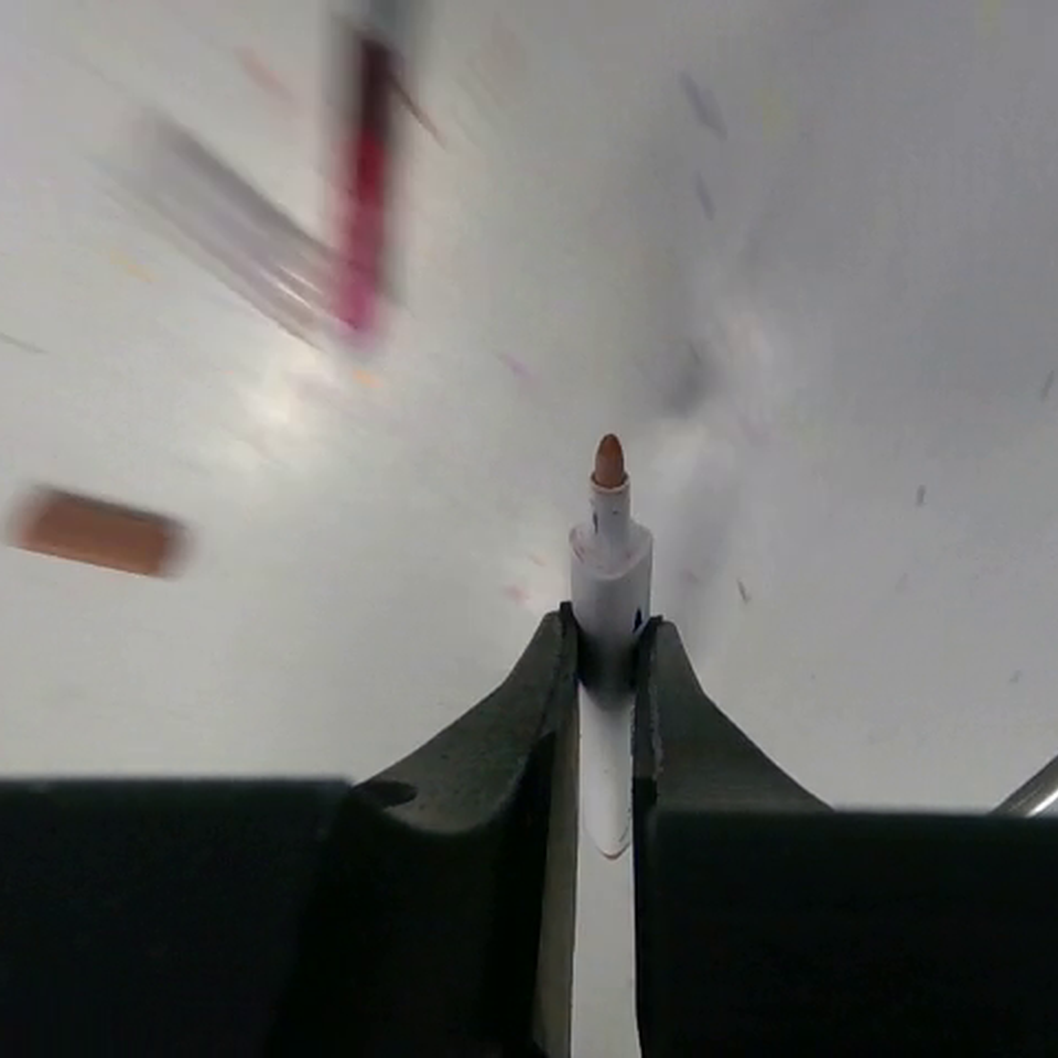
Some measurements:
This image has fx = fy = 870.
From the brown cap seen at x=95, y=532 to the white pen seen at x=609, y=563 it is 13 cm.
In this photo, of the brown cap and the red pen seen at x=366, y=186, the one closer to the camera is the red pen.
